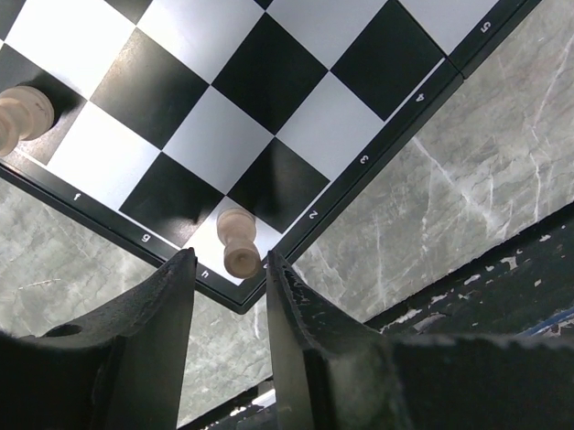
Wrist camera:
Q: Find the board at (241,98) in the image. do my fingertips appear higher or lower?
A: Lower
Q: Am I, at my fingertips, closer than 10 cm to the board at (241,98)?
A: Yes
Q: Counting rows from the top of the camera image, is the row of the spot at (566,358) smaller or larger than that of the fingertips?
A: Larger
